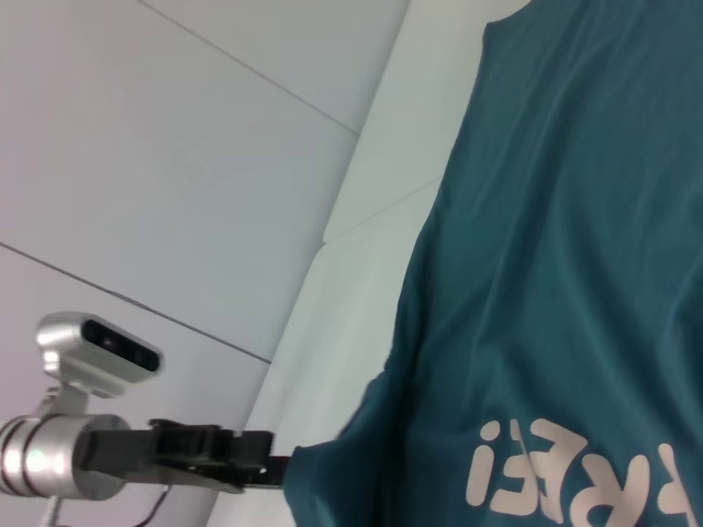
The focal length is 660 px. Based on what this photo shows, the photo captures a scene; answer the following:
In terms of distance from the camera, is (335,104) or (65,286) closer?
(65,286)

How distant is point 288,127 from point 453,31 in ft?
0.94

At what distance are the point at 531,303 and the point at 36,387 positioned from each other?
2.107 ft

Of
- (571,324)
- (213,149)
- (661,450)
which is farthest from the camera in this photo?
(213,149)

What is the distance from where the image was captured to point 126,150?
90.7 cm

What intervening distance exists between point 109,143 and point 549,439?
743mm

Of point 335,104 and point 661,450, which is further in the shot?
point 335,104

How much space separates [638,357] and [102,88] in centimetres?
80.3

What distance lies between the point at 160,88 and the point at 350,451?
66.9 cm

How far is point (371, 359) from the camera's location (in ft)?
2.06

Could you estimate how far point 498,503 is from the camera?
38.4 cm

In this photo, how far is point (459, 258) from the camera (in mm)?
553

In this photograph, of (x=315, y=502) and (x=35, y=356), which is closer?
(x=315, y=502)

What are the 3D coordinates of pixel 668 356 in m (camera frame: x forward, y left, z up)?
(0.318, -0.147, -0.042)

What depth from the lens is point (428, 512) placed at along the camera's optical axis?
42.6cm

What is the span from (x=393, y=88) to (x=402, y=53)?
86 mm

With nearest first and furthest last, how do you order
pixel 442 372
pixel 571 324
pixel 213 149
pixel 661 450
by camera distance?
pixel 661 450
pixel 571 324
pixel 442 372
pixel 213 149

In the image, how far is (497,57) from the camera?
0.68m

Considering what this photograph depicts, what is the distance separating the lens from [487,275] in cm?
49.9

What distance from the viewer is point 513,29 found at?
681mm

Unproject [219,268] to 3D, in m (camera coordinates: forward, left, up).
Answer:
(0.931, 0.194, -0.002)

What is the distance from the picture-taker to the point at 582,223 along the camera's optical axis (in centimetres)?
42.6

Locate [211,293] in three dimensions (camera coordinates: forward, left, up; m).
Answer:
(0.921, 0.202, -0.037)
